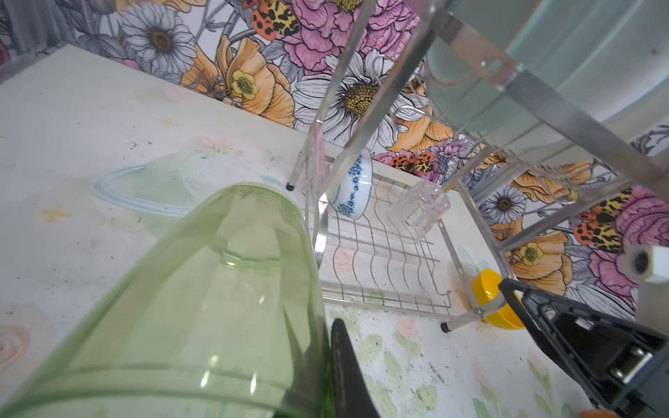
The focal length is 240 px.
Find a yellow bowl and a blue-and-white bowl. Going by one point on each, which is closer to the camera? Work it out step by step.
Yellow bowl: at (482, 285), depth ≈ 46.7 cm
Blue-and-white bowl: at (349, 202), depth ≈ 36.1 cm
Comparison: 36.1 < 46.7
Closer: blue-and-white bowl
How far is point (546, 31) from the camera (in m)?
0.14
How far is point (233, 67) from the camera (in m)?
0.52
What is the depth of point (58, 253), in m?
0.25
